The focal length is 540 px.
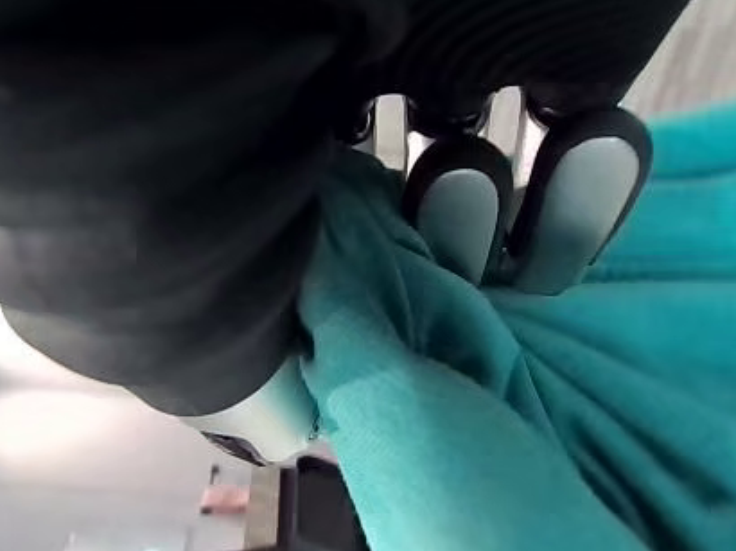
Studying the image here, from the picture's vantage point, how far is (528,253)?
102 mm

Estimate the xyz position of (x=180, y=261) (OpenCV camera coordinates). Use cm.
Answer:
(-2.0, -0.2, 5.7)

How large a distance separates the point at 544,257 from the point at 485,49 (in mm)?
42

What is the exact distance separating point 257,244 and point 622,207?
0.066 metres

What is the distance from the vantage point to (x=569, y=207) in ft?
0.315

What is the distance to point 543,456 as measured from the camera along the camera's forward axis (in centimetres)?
8.1

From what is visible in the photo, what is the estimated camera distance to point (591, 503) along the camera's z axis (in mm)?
79

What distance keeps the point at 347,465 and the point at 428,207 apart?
44 mm

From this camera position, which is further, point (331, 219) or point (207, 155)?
point (331, 219)

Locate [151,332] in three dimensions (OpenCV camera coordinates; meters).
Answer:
(-0.026, 0.007, 0.065)

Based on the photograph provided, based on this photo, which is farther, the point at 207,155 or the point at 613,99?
the point at 613,99

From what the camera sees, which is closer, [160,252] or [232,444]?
[160,252]

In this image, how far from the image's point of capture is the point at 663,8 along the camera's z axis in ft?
0.232

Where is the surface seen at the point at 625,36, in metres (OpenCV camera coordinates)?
(0.035, -0.033, 0.075)

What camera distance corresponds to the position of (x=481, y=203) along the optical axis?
0.095m

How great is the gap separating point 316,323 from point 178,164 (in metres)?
0.035

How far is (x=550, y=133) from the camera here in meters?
0.092

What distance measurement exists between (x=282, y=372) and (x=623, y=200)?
0.065 m

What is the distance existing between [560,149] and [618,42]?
19mm

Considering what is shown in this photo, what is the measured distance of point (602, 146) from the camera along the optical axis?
9.0 centimetres

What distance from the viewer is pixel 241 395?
78mm
